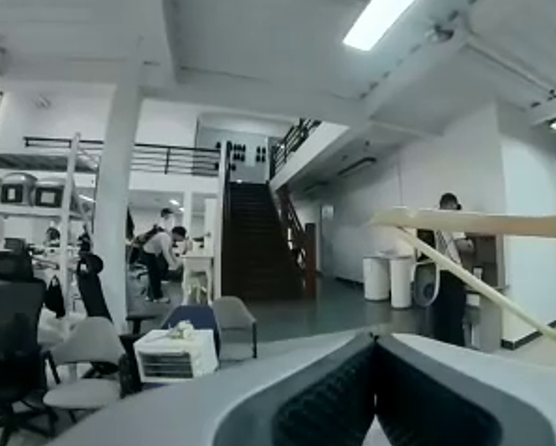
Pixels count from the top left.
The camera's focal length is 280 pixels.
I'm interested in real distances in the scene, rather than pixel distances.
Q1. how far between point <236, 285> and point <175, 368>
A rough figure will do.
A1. about 3.4 m

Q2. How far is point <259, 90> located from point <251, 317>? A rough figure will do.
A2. about 2.1 m

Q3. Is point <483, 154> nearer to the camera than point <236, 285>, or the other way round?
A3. point <483, 154>

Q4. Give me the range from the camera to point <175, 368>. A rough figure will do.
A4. about 1.6 m

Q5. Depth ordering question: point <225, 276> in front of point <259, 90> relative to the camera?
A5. no

